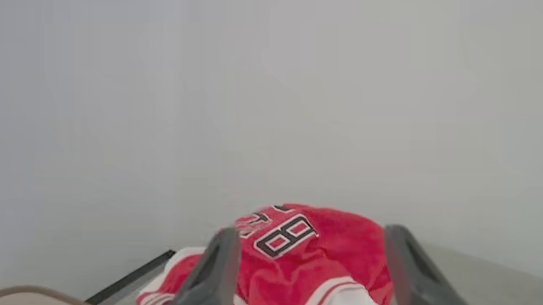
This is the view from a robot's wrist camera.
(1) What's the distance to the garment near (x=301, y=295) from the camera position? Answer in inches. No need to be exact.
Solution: Estimated at 12 in.
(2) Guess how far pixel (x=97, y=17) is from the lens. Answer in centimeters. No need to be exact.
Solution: Looks like 65 cm.
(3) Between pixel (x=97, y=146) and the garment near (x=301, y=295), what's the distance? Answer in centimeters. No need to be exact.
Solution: 55 cm or so.
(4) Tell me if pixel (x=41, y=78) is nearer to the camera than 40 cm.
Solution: no
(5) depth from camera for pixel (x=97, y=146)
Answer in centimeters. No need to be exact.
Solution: Somewhere near 70 cm.
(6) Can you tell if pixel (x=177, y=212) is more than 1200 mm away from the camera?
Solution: no
